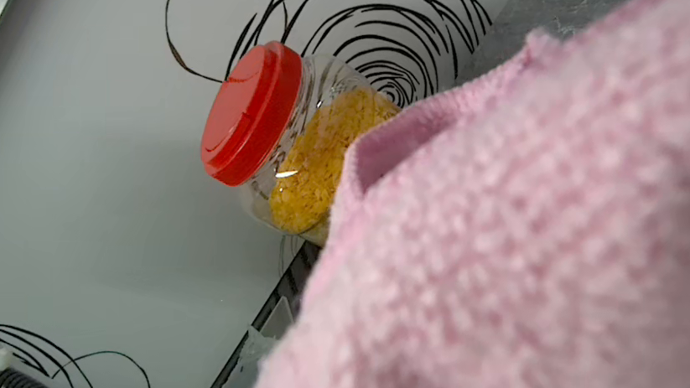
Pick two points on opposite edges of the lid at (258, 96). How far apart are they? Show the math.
Physical span: about 10.2 cm
Opposite edges: (214, 176), (286, 47)
Span in the image = sqrt((286 - 214)^2 + (176 - 47)^2) = 148 px
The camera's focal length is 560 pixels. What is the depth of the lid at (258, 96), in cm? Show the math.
Depth = focal length * physical span / span in the image = 560 * 10.2 / 148 = 38.6 cm
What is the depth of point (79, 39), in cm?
51.9
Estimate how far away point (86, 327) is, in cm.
62.7
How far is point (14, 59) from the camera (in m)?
0.51
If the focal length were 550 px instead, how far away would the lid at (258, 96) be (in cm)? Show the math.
Depth = focal length * physical span / span in the image = 550 * 10.2 / 148 = 37.9 cm
